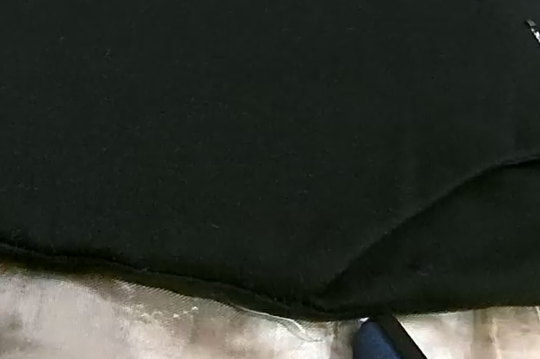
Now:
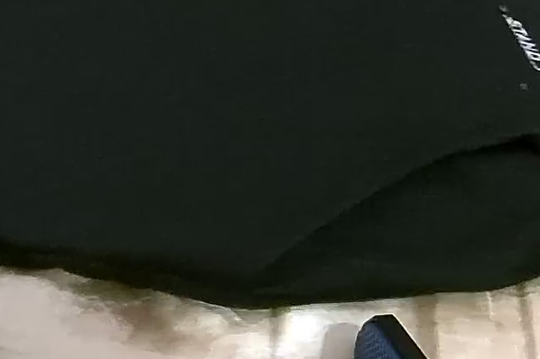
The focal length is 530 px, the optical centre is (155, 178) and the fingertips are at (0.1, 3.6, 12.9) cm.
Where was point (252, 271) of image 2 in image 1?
[313, 281]
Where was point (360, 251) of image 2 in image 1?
[420, 261]
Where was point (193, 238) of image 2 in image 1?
[243, 240]
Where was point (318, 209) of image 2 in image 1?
[376, 214]
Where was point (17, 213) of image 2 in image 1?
[37, 203]
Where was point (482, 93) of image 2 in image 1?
[519, 107]
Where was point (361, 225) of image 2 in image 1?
[419, 234]
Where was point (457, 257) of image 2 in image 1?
[506, 271]
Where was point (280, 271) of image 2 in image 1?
[342, 283]
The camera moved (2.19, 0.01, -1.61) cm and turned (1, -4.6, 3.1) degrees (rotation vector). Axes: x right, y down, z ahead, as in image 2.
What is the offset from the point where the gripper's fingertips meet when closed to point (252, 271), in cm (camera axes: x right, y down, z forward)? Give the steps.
In image 1: (313, 281)
Lens distortion: small
Corrected for the turn = (313, 281) rotated by (-1, 4.6, -3.1) degrees = (367, 284)
Disparity in x = 367 - 252 = 115 px
Pixels from centre = 367 - 155 = 212 px
Depth = (focal length × move right - pixels from centre × move ahead) / disparity = (530 × 2.19 - 212 × (-1.61)) / 115 = (1160.7 - (-341.32)) / 115 = 1502.02 / 115 = 13.1 cm
Right of the camera = (x - centre x) × depth / focal length = (252 - 155) × 13.1 / 530 = 2.4 cm
Down from the camera = (y - centre y) × depth / focal length = (271 - 178) × 13.1 / 530 = 2.3 cm
Offset = (right, down, depth) - fingertips = (2.4, 2.3, 13.1) - (0.1, 3.6, 12.9) = (2.3, -1.3, 0.2) cm
If I closed now, would that point be between the fingertips? maybe
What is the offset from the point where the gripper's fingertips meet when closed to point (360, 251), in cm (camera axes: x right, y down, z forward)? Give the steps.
In image 1: (420, 261)
Lens distortion: too large to triangulate
Estimated depth ≈ 12.2 cm
Right of the camera ≈ 5.0 cm
Down from the camera ≈ 1.8 cm
Offset = (right, down, depth) - fingertips = (5.0, 1.8, 12.2) - (0.1, 3.6, 12.9) = (4.9, -1.8, -0.7) cm
If I closed now, would that point be between the fingertips? no
